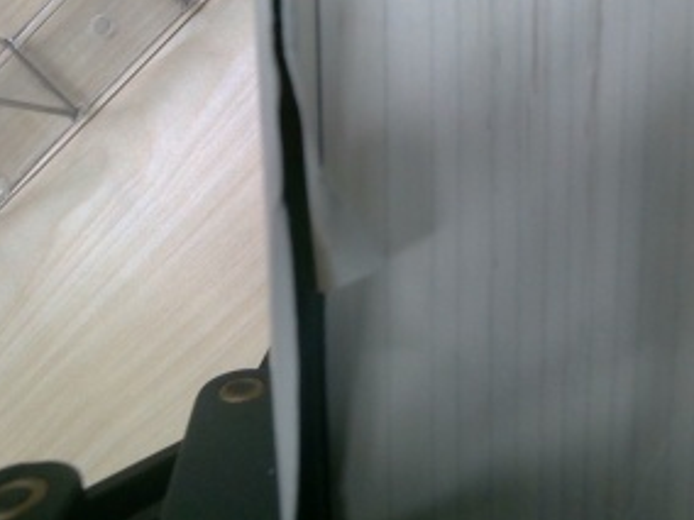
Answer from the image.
Roughly how far is the point at <111, 291> from the point at <360, 406> in the actual scene?
27 cm
What distance is there between the point at <597, 443> and the point at <428, 106>?
4 cm
From this vantage point, how far off is the point at <111, 291>?
30 cm
Determine whether the point at <204, 357> or the point at <504, 174> is closer to the camera.
The point at <504, 174>
How far does the point at <597, 443> lie from the point of view of this shot?
6 cm
